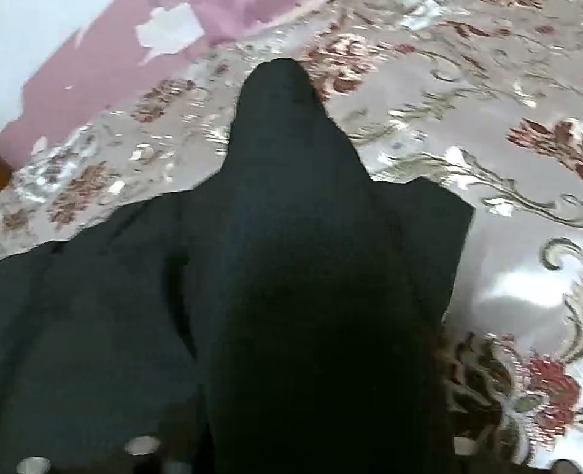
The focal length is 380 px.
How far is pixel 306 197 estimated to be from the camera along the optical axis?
129 millimetres

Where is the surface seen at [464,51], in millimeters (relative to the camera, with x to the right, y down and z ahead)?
(228, -254, 425)

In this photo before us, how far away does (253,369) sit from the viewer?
0.09m

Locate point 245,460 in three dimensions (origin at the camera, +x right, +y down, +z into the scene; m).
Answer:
(-0.010, 0.049, 0.073)

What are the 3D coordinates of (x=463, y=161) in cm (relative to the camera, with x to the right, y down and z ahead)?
(11.6, -5.3, 23.6)

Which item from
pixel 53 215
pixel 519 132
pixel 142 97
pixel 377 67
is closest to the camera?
pixel 519 132

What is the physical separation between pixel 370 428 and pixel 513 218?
0.17 m

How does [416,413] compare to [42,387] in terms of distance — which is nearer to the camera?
[416,413]

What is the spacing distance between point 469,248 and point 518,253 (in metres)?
0.03

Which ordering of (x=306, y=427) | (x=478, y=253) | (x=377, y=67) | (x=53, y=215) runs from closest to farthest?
(x=306, y=427) < (x=478, y=253) < (x=377, y=67) < (x=53, y=215)

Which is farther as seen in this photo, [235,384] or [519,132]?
[519,132]

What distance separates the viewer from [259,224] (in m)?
0.12

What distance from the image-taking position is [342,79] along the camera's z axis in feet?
1.26

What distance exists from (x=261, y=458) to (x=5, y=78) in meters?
1.65

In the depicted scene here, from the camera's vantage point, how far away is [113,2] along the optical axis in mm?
962

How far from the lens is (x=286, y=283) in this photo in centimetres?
10.7

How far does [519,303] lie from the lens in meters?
0.16

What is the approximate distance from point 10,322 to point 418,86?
37.7 centimetres

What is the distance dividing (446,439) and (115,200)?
1.661ft

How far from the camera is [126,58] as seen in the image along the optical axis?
1110 millimetres

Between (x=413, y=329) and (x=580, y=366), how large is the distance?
0.11 metres

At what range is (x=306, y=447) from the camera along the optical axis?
0.07 m
